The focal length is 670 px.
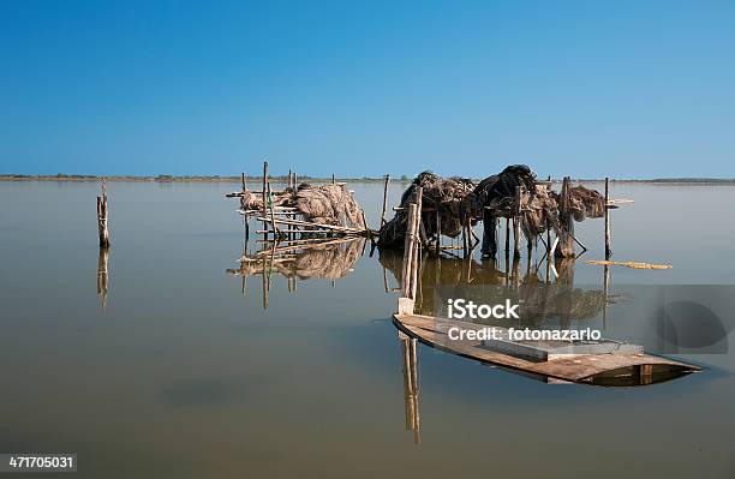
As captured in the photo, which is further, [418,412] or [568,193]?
[568,193]

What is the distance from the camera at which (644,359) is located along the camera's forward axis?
26.8 feet

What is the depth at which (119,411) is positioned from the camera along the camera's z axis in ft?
23.4

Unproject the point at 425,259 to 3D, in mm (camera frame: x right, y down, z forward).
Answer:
(1836, 644, 21000)

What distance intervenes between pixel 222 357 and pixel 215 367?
0.52 metres

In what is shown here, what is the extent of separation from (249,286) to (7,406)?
8.43 m

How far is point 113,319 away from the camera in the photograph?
450 inches

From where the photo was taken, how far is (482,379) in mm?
8141

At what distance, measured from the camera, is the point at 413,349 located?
959cm

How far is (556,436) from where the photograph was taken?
651 cm

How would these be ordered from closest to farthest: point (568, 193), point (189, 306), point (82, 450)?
point (82, 450)
point (189, 306)
point (568, 193)

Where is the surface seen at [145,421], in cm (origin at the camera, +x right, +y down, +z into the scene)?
(-227, 187, 682)

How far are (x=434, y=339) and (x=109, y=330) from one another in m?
5.23

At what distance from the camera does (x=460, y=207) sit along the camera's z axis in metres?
20.7

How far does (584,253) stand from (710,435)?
15760 millimetres

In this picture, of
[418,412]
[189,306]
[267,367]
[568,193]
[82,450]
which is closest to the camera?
[82,450]

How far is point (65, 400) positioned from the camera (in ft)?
24.3

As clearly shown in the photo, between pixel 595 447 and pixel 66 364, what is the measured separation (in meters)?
6.60

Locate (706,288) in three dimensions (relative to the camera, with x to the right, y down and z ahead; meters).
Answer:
(7.50, 1.09, 14.73)

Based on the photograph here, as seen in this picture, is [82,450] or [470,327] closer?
[82,450]

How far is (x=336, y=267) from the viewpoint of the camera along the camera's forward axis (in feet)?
62.4

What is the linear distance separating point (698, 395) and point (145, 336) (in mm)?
7728

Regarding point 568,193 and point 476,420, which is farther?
point 568,193
